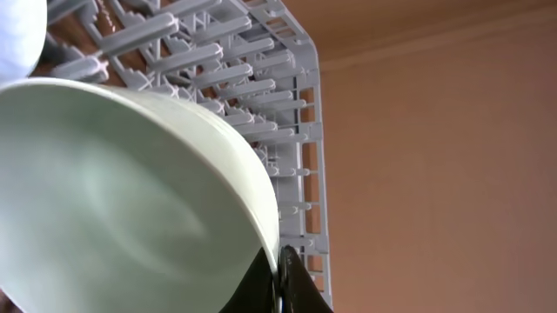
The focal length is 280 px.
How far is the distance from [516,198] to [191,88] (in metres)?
0.600

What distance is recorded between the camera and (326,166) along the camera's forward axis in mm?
674

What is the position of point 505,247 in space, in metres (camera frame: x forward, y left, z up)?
(0.515, -0.423, -0.169)

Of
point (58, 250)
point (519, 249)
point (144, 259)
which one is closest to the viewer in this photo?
point (58, 250)

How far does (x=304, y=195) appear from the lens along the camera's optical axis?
483mm

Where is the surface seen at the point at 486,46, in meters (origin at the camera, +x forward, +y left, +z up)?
(0.567, -0.428, 0.222)

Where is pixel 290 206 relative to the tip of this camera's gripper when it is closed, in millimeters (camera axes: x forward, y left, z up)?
(371, -24, -48)

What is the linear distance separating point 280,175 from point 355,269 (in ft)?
1.026

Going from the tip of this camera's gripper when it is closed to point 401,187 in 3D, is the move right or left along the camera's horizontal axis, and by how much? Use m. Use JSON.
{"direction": "right", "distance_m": 0.270}

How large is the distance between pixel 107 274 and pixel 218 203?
65 mm

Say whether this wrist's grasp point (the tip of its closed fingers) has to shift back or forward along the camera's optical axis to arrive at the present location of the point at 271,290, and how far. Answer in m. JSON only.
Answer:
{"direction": "back", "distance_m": 0.026}

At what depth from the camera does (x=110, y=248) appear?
0.141m

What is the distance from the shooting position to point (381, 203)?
617 millimetres

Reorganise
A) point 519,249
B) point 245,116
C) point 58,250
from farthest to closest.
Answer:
point 519,249 > point 245,116 > point 58,250

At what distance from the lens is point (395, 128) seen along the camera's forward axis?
0.624m

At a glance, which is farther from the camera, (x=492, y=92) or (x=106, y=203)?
(x=492, y=92)

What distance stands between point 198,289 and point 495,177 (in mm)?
608

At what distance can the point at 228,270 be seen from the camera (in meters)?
0.141

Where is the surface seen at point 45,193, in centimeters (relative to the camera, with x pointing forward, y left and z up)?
(12.3, 10.1, -1.6)

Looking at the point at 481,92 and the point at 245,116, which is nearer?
the point at 245,116

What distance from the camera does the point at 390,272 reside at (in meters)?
0.590

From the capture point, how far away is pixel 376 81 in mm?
652

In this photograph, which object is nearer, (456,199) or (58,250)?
(58,250)

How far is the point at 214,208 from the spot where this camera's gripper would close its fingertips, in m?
0.053

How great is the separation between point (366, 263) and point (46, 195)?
0.612 m

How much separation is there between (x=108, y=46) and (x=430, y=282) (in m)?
0.649

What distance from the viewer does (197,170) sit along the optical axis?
0.427ft
